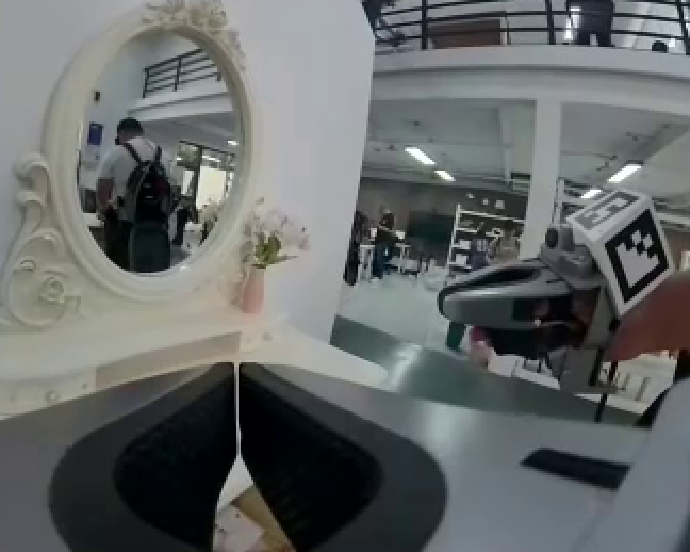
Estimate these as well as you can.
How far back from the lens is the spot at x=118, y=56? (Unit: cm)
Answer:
40cm
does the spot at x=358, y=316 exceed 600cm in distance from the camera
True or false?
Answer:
False
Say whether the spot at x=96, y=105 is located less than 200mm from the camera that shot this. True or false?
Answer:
False
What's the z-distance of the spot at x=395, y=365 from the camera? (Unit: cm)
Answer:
320cm
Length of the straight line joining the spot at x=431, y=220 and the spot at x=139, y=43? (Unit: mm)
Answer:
6020mm
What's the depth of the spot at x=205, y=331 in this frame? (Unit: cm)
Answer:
69cm
